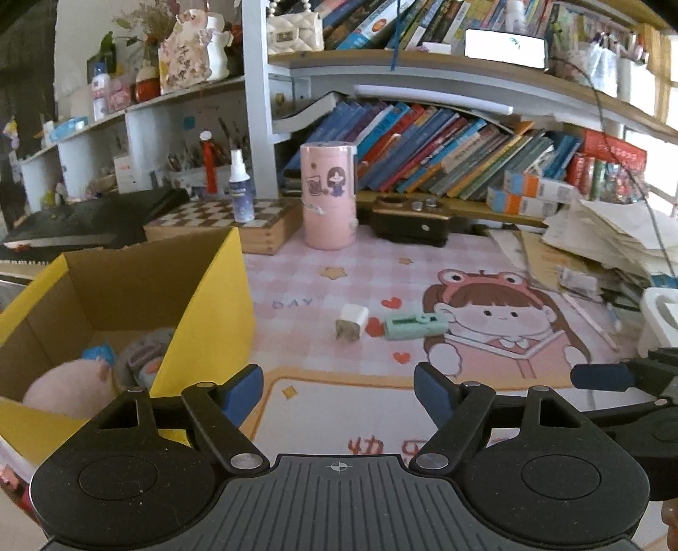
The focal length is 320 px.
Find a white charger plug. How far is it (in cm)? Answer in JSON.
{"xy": [352, 323], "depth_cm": 31.0}
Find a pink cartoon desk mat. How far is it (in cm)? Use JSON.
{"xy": [500, 339], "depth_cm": 31.4}
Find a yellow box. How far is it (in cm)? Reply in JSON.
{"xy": [212, 305], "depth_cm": 20.8}
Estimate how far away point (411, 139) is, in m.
0.564
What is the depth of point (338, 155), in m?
0.419
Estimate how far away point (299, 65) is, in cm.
51.3
